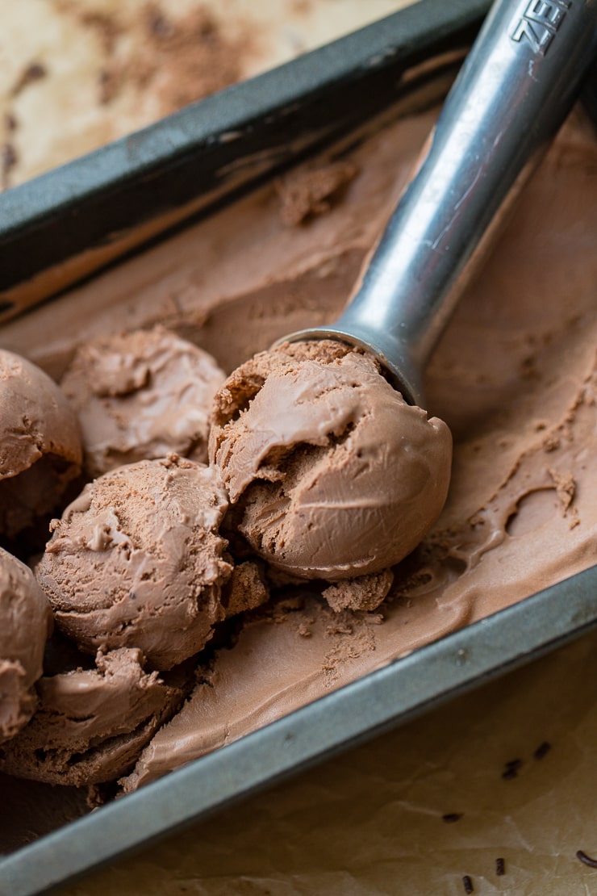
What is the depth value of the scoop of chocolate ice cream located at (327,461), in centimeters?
about 26.7cm
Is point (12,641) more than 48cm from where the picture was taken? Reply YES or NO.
NO
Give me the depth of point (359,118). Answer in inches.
about 13.1in
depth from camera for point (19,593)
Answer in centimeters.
about 26.0cm
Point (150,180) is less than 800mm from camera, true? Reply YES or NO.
YES
